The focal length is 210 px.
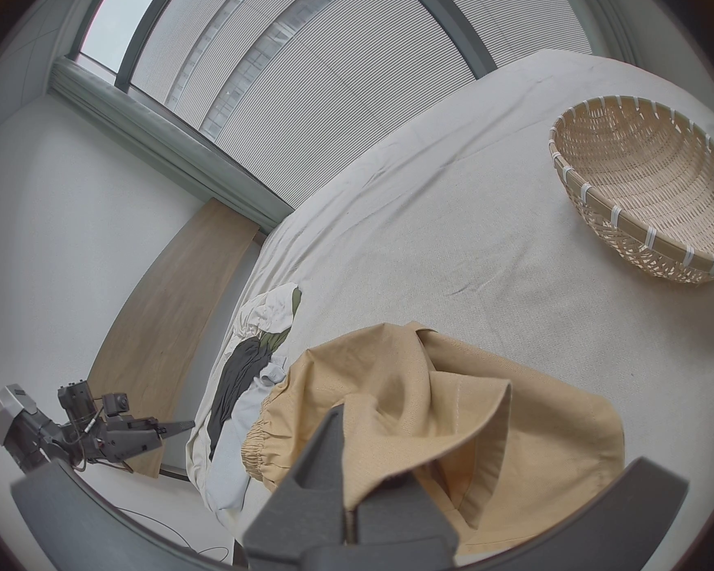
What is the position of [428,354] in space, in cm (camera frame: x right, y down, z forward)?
(6.9, 6.6, 19.2)

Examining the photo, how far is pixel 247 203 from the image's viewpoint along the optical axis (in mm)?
1201

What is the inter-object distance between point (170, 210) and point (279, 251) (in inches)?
32.21

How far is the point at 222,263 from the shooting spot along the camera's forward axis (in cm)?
105.6

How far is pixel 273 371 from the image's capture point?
0.415 metres

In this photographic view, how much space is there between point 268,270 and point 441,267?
2.548 ft

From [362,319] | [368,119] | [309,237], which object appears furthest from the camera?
[368,119]

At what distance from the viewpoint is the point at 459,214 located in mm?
316

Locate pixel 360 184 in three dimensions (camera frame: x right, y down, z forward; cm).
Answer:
(1.3, -35.6, 70.5)

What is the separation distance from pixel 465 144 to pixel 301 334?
56.9 centimetres

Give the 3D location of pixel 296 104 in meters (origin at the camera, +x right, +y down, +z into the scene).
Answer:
(-0.303, -0.942, 0.879)

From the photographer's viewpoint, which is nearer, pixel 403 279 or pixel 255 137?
pixel 403 279

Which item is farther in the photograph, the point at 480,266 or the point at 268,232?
the point at 268,232

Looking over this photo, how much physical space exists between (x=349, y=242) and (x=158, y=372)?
36.58 inches

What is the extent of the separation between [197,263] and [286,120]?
901 millimetres

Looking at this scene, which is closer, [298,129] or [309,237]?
[309,237]

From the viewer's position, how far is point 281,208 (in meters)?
1.266

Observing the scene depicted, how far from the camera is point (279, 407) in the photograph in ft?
0.794

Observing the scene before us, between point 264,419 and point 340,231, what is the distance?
19.08 inches

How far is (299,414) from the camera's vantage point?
0.232 meters

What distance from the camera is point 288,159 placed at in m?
1.103

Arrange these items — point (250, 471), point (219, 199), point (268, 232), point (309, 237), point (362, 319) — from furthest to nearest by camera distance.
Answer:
point (268, 232)
point (219, 199)
point (309, 237)
point (362, 319)
point (250, 471)

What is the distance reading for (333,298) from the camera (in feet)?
1.425
